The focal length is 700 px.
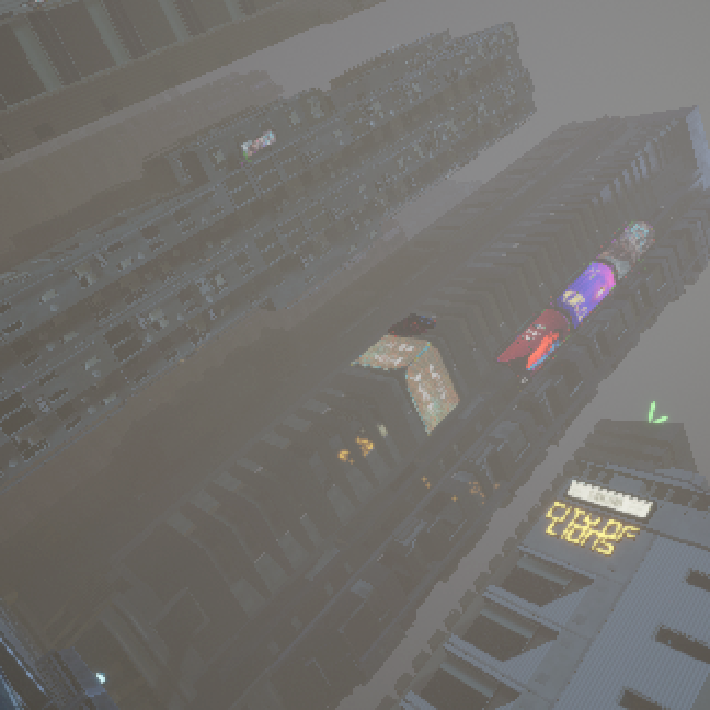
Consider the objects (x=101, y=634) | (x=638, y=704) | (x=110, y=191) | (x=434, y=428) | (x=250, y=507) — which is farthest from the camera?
(x=434, y=428)

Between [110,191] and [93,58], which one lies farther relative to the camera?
[110,191]

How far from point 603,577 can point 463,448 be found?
20383 mm

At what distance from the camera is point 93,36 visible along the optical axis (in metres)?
55.1

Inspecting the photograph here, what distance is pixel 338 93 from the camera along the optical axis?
71554 mm

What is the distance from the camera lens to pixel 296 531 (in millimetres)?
70767

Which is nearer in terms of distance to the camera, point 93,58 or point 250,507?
point 93,58

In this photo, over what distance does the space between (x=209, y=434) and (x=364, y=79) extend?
136 ft

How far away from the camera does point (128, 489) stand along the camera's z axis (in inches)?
2866

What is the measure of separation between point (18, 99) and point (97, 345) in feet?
63.7

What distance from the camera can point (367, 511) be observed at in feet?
246

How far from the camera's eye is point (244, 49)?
65.6 metres

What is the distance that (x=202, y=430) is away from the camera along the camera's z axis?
76.3 metres

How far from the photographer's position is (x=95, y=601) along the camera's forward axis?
63146 mm

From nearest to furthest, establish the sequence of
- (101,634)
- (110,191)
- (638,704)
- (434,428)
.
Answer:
(638,704), (101,634), (110,191), (434,428)

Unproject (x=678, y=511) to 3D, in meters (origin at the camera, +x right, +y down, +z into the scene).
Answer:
(30.98, 14.59, 67.20)

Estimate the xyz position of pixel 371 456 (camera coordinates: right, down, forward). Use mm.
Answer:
(2021, 10144, 75533)

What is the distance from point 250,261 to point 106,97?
1848cm

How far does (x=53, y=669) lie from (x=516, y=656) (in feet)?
121

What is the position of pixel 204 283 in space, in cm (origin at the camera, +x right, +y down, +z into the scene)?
(-1250, -636, 6034)

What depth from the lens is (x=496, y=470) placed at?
259 feet

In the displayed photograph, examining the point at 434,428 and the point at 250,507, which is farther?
the point at 434,428

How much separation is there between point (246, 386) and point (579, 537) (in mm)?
37885
